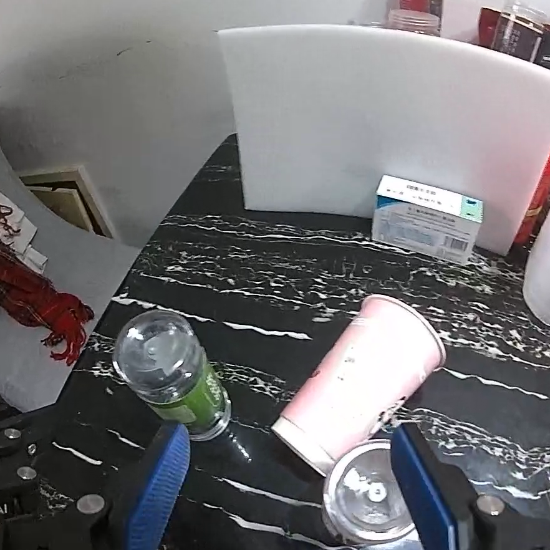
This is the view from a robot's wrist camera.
If this photo were mirrored left to right, would the pink paper cup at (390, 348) end up on the left half?
=> yes
If the pink paper cup were knocked straight sideways toward the closer of the photo's left and right edges, which edge would it head for, right or left?
=> right
